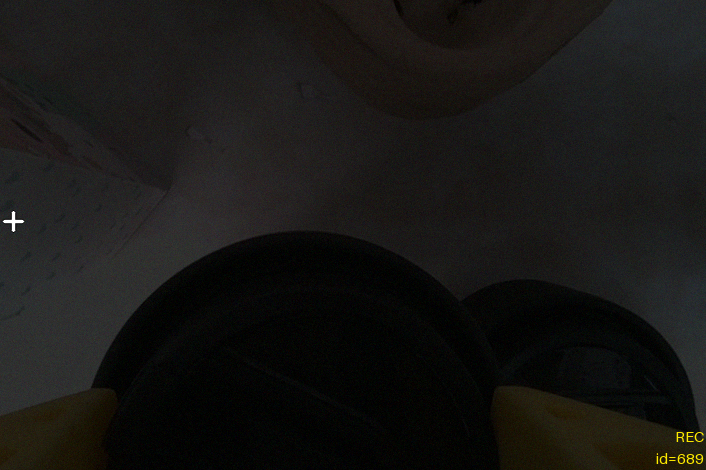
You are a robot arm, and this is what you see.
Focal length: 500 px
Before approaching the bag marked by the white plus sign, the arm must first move 7.1 cm to the left and 2.1 cm up.
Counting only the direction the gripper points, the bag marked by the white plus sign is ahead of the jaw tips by 4.0 cm.
